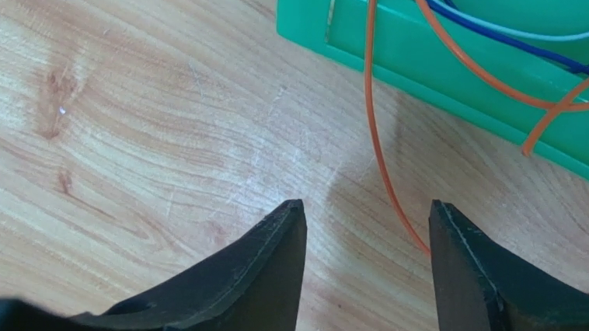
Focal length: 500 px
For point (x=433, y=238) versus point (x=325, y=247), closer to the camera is point (x=433, y=238).
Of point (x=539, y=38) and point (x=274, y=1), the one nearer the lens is point (x=539, y=38).
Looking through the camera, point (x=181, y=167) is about 18.8 cm away.
